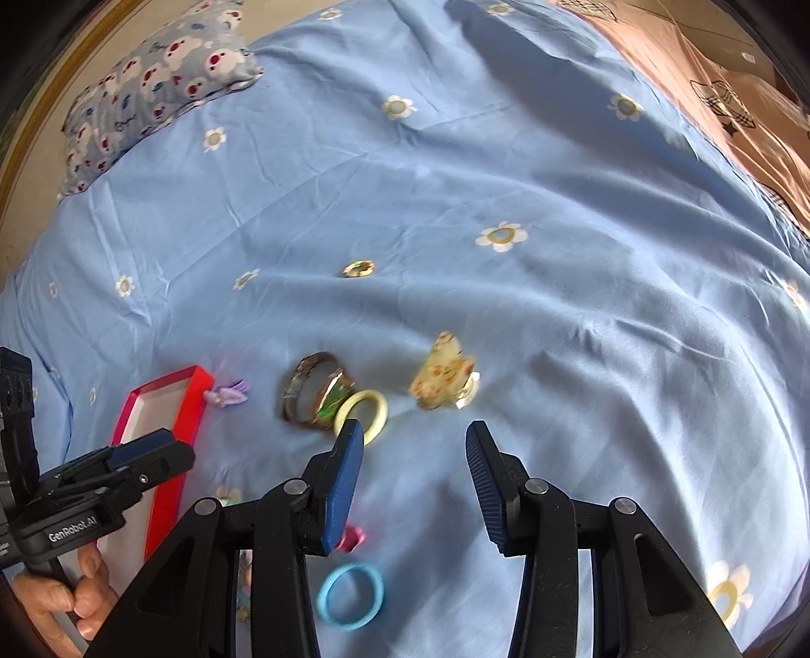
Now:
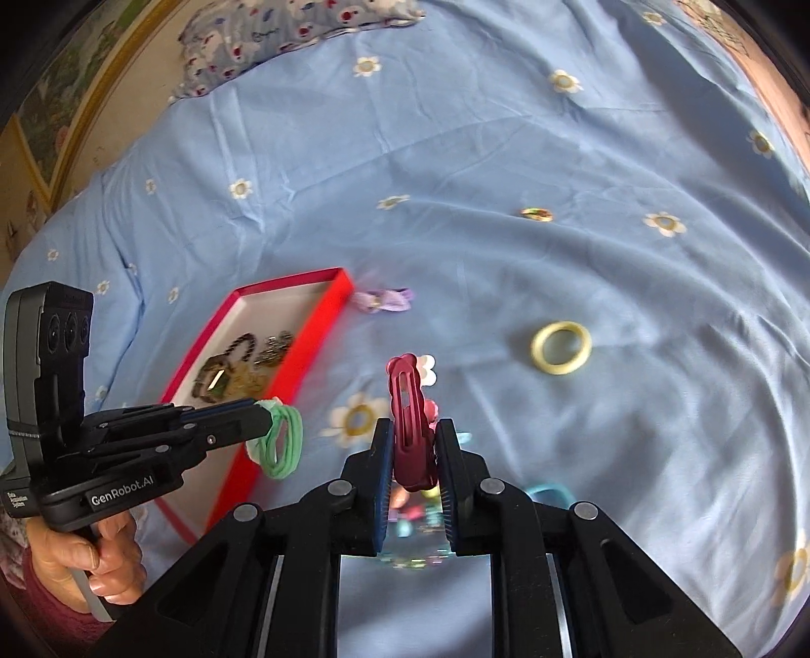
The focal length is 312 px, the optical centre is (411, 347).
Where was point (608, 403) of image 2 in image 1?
[412, 474]
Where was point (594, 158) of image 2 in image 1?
[431, 181]
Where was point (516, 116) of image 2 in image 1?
[351, 158]
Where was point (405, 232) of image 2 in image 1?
[250, 314]
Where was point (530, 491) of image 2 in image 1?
[340, 569]
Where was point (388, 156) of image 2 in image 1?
[241, 229]
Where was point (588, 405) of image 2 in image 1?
[393, 478]
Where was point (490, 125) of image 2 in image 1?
[327, 175]
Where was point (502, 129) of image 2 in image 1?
[339, 176]
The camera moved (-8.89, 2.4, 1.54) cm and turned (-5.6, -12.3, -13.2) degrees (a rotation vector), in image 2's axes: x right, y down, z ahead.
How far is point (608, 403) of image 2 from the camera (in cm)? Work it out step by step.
Same point in image 1: (412, 474)
Lens distortion: too large to triangulate
Depth by eye ≈ 14.7 cm
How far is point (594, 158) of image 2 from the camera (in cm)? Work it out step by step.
Same point in image 1: (431, 181)
Lens distortion: too large to triangulate
Depth by eye ≈ 29.4 cm
